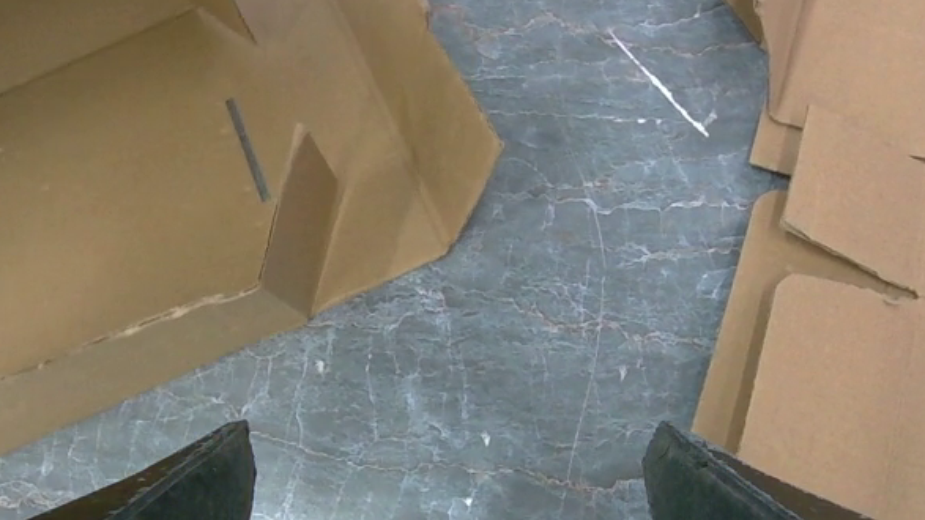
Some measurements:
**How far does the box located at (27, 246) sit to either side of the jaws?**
The horizontal offset in the image from the tool tip to the box located at (27, 246) is 191 millimeters to the left.

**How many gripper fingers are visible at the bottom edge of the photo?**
Two gripper fingers

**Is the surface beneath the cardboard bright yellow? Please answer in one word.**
No

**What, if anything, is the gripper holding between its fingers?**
The gripper is not holding anything between its fingers.

